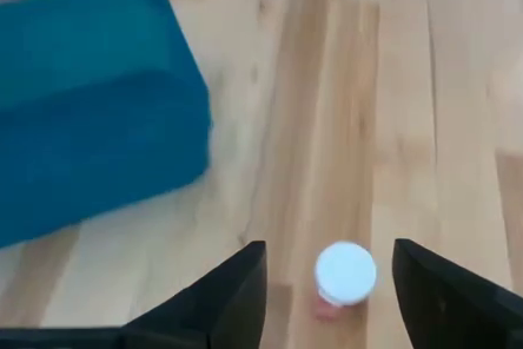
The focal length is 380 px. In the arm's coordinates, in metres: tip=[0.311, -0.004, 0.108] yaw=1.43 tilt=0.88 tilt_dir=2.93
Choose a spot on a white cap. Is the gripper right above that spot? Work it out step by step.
White cap: at (345, 265)
Spot straight below the gripper: (300, 335)
Gap right in the image: about 0.015 m
Gap up in the image: about 0.019 m
Image right, in the arm's axes = (cos(yaw), sin(yaw)) = (cos(1.43), sin(1.43)) = (0.140, 0.990)
Image up, in the arm's axes = (-sin(yaw), cos(yaw)) = (-0.990, 0.140)
Move = gap right * image right + gap up * image up = 0.015 * (0.140, 0.990) + 0.019 * (-0.990, 0.140) = (-0.017, 0.018) m
New position = tip + move = (0.311, -0.004) + (-0.017, 0.018) = (0.294, 0.014) m
Distance to move = sqrt((-0.017)^2 + 0.018^2) = 0.025 m
Lined up (within 0.02 m)? 0.025 >= 0.02, so no
